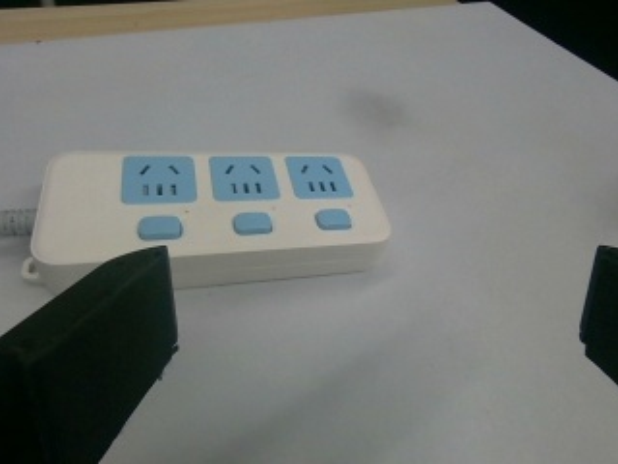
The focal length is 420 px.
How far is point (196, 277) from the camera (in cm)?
20.0
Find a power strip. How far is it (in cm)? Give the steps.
Pixel: (263, 217)
Edges: (35, 224), (380, 208)
Apparent span = sqrt((380 - 35)^2 + (224 - 208)^2) = 345 px
Physical span ≈ 16.3 cm
Distance = focal length * physical span / apparent span = 420 * 16.3 / 345 = 19.8 cm
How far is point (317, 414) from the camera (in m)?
0.187
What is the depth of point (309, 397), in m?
0.191
